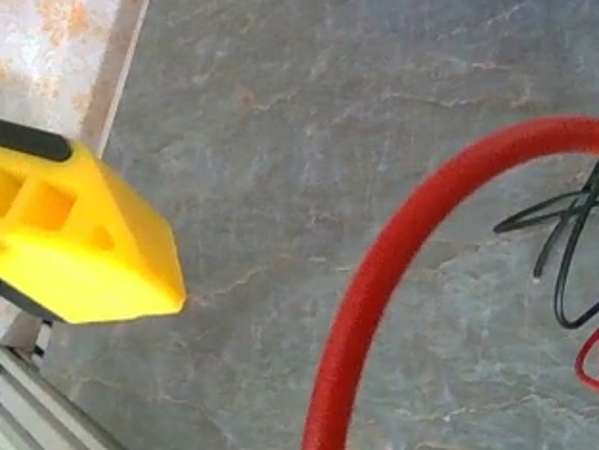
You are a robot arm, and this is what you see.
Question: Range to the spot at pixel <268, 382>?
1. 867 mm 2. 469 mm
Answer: 2.

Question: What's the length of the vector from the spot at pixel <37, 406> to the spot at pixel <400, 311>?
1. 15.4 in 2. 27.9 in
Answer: 1.

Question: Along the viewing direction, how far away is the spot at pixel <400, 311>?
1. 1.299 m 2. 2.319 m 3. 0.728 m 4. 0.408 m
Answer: 4.

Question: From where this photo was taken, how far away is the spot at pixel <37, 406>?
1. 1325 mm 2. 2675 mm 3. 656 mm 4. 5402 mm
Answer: 3.

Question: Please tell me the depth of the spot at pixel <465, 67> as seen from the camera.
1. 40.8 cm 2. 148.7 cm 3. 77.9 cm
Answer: 1.

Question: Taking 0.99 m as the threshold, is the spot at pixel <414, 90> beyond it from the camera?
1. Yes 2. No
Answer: 2.

